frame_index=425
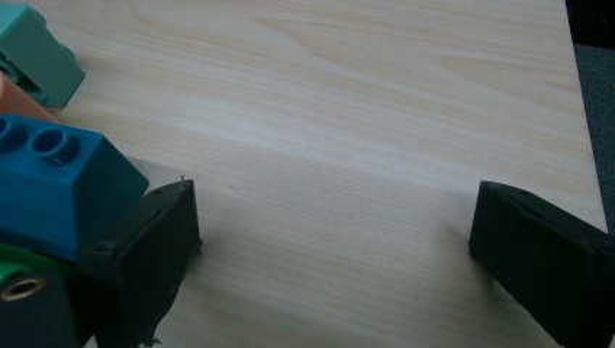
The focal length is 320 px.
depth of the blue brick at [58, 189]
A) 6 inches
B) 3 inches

B)

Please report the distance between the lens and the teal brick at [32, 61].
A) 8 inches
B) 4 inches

B)

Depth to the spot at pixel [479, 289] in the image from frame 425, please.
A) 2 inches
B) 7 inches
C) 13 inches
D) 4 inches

D)

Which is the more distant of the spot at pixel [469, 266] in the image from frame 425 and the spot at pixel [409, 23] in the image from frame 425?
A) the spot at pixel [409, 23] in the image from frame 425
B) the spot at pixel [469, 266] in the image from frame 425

A)

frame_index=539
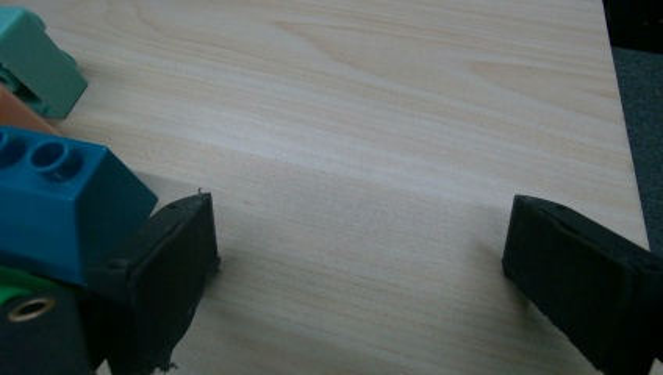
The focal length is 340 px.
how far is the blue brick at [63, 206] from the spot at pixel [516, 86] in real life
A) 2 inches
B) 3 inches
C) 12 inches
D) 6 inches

D)

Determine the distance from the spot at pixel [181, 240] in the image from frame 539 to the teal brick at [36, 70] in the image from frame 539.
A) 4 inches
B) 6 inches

A)

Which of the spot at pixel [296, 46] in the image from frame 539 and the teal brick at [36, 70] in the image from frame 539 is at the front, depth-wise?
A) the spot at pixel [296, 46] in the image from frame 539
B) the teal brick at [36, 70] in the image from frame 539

B)

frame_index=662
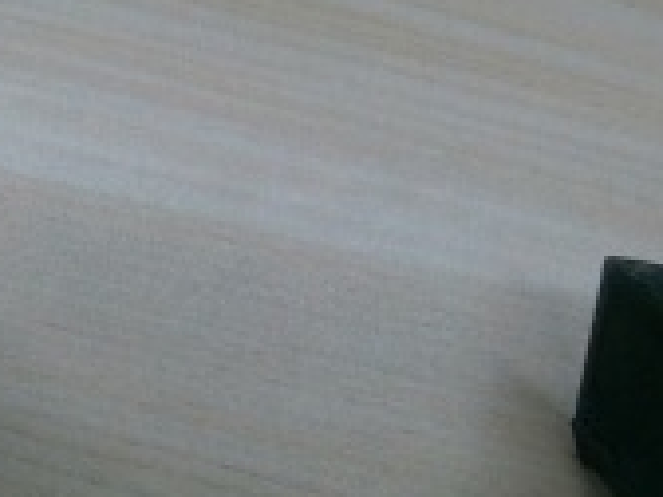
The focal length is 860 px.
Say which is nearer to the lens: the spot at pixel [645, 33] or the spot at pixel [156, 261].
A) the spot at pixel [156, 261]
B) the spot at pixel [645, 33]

A)

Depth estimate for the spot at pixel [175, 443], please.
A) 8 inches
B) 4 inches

B)

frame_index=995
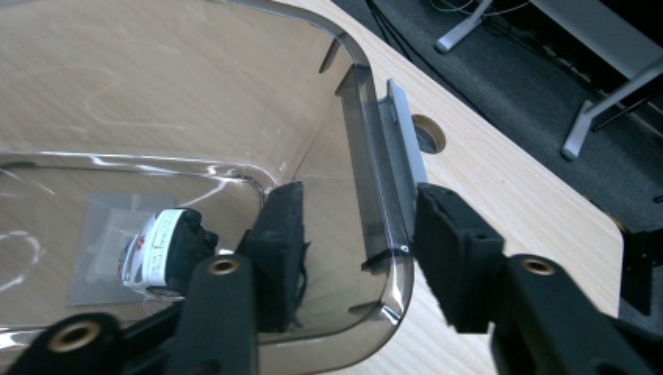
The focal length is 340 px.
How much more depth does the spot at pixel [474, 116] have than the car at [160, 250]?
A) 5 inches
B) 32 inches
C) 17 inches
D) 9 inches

D)

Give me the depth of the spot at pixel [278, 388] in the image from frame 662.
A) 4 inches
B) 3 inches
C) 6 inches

A)

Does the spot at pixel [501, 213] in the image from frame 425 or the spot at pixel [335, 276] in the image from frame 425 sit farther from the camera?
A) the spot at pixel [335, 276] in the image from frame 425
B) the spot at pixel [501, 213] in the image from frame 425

A)

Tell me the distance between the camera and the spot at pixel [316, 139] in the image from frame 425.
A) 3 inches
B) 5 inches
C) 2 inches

B)

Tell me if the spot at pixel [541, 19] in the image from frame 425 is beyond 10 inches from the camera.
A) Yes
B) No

B)

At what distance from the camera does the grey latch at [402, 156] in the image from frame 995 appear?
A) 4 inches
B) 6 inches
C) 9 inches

B)

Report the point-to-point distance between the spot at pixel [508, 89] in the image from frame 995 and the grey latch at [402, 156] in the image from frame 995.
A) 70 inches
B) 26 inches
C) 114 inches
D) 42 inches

A)

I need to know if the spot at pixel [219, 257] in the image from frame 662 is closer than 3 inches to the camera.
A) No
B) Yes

A)

